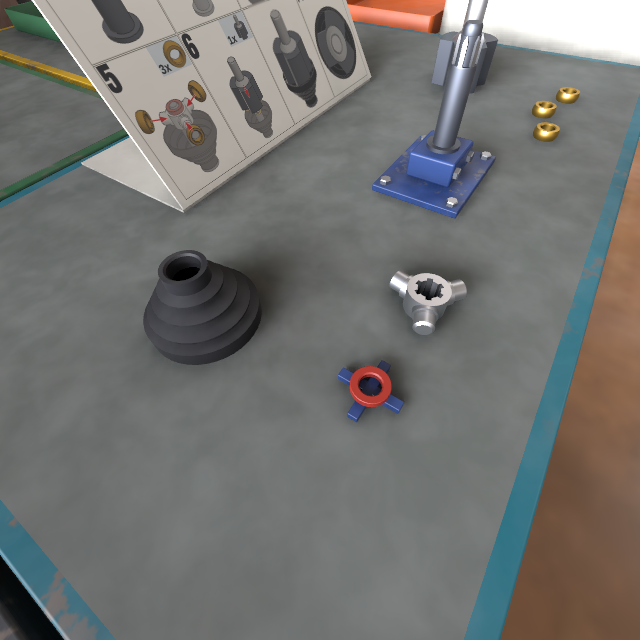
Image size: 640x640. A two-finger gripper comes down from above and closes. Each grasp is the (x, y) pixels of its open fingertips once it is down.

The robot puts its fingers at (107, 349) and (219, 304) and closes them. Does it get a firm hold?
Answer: No

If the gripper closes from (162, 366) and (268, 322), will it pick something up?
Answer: No

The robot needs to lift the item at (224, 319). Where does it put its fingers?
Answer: [[140, 306], [241, 268]]

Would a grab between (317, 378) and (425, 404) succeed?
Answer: Yes

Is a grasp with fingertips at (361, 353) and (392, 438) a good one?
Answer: Yes

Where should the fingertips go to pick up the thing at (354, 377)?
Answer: [[321, 379], [420, 403]]

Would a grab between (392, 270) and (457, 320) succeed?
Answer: Yes

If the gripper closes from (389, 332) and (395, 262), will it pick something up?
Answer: No

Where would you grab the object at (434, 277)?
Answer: [[381, 280], [449, 328]]

